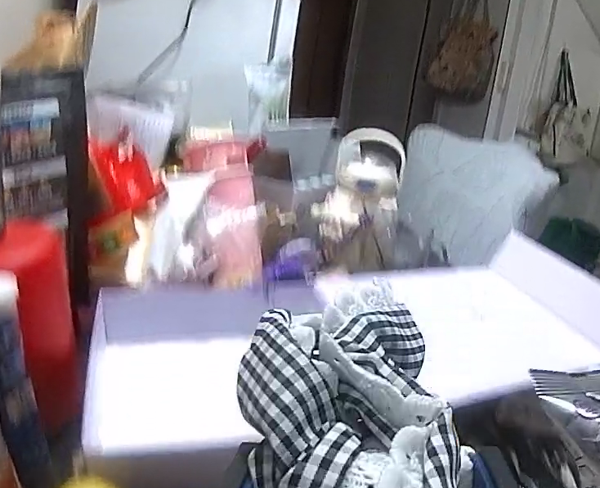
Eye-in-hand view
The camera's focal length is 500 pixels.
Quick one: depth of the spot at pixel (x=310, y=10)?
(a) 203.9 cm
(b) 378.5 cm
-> b
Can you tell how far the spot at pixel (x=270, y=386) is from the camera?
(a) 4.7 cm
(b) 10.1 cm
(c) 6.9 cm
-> b
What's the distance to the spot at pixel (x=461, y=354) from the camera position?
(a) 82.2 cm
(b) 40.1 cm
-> b
